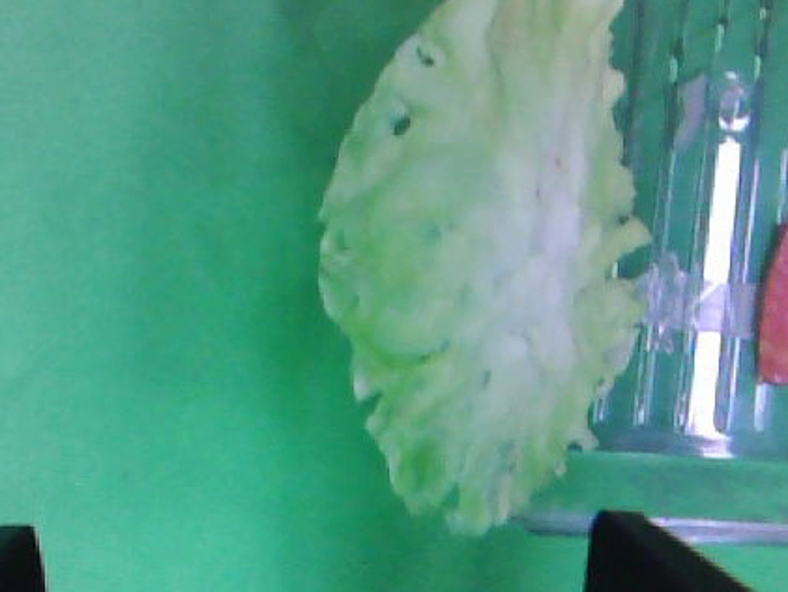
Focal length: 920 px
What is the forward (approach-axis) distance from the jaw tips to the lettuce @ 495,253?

The lettuce @ 495,253 is 7.5 centimeters ahead.

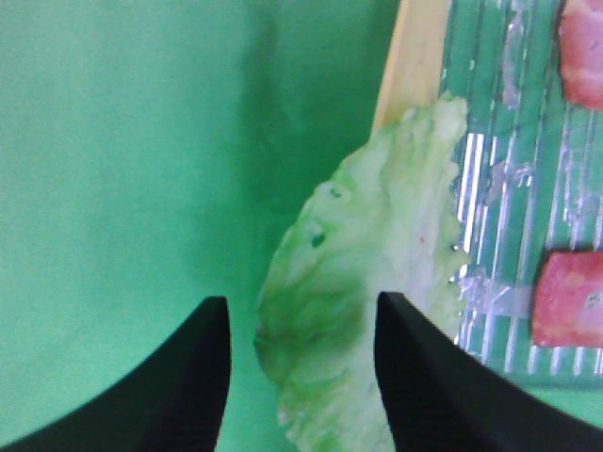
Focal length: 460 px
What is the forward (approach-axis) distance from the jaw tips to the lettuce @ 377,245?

The lettuce @ 377,245 is 1.1 centimeters ahead.

